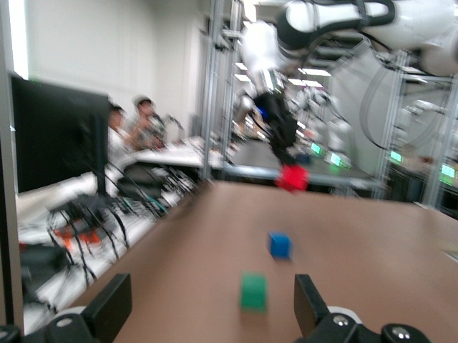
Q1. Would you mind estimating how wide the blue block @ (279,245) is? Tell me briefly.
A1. It measures about 62 millimetres.

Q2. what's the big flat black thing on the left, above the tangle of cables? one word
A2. Monitor

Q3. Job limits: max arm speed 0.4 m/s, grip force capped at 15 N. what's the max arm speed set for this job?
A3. The max arm speed is 0.4 m/s.

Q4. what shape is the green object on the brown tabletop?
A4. It's shaped like a cube.

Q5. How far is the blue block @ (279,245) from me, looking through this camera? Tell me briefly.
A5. Roughly 753 millimetres.

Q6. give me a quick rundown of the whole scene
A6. A brown tabletop has small colored blocks on it, with black gripper fingers at the bottom edge of the view. Another robot arm reaches in from the upper right with something red at its tip. On the left there's a monitor and a lot of cables, with two people in the background.

